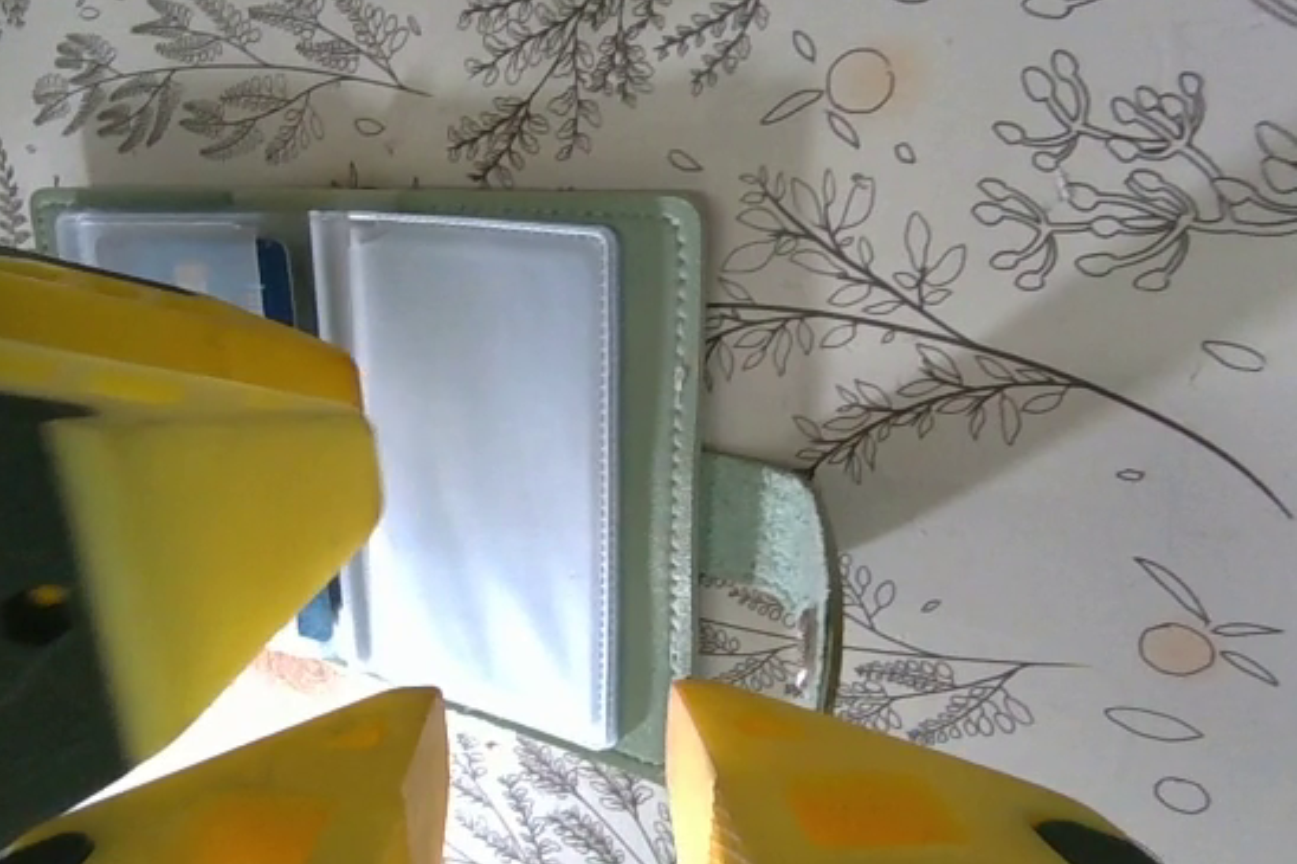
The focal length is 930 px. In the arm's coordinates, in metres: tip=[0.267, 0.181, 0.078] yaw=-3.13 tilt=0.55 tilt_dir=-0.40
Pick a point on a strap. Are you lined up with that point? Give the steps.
Strap: at (765, 547)
Spot straight below the gripper: (755, 509)
Offset right in the picture ≈ 0.002 m
Offset up in the picture ≈ -0.006 m
Picture right, in the arm's axes = (cos(yaw), sin(yaw)) = (cos(-3.13), sin(-3.13)) = (-1.000, -0.012)
Picture up, in the arm's axes = (-sin(yaw), cos(yaw)) = (0.012, -1.000)
Move = offset right × picture right + offset up × picture up = 0.002 × (-1.000, -0.012) + (-0.006) × (0.012, -1.000) = (-0.002, 0.006) m
Goal = tip + move = (0.267, 0.181) + (-0.002, 0.006) = (0.265, 0.187) m
Distance to move = √((-0.002)² + 0.006²) = 0.006 m
Lined up (within 0.02 m)? 0.006 < 0.02, so yes
